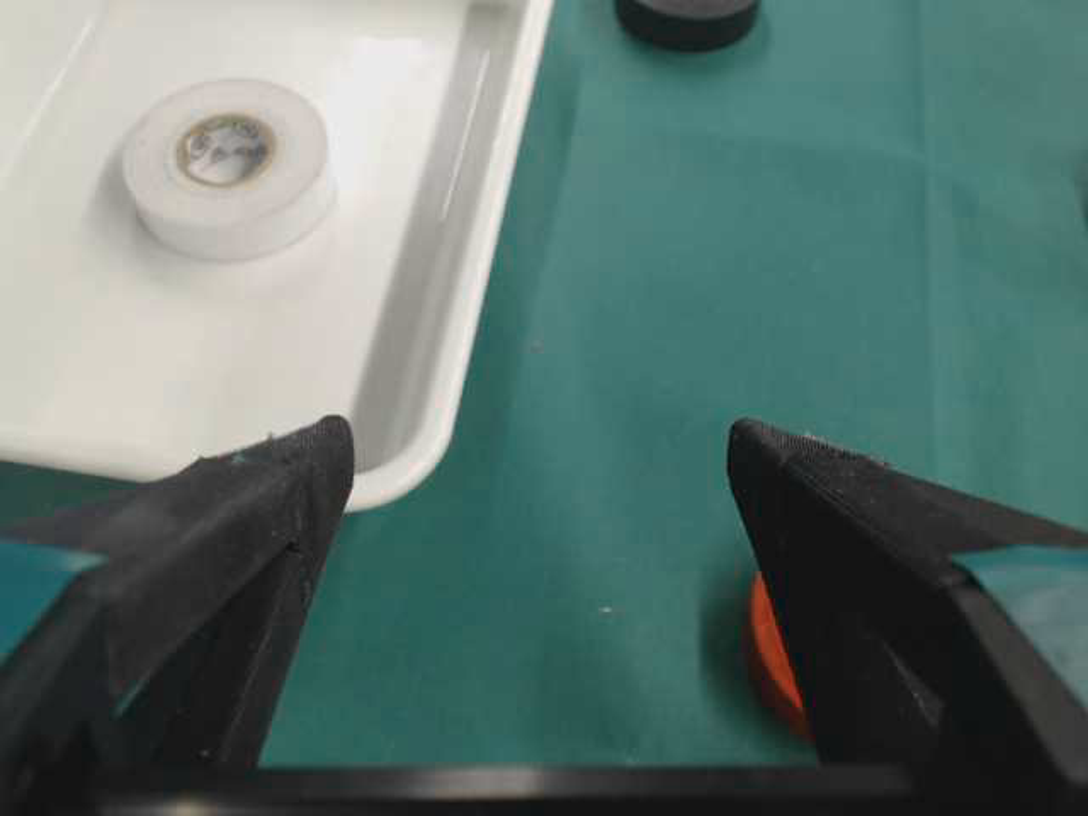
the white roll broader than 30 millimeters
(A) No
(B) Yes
(B) Yes
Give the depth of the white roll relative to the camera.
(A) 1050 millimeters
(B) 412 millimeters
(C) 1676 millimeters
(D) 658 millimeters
(B) 412 millimeters
